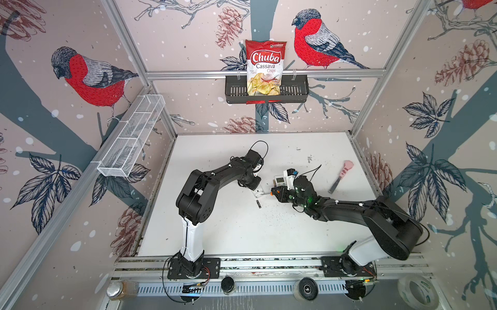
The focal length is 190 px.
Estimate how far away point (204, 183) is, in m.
0.571
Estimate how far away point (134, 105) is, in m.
0.865
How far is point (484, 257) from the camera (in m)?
0.563
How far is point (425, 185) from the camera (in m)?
0.744
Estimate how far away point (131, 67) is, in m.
0.888
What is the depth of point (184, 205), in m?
0.530
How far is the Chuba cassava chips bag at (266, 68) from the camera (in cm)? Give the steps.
Actual size ≈ 23.7 cm
Opposite edges: (266, 41), (266, 95)
Size in the image = 95 − 41 = 54 px
Distance from the camera = focal length × actual size / size in the image = 190 × 23.7 / 54 = 83.4 cm
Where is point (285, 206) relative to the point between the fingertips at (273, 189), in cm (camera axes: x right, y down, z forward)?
6.2, 8.9, 2.8
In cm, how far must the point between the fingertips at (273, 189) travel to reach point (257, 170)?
12.4
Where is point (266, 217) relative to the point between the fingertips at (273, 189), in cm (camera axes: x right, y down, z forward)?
-3.2, 13.1, -0.4
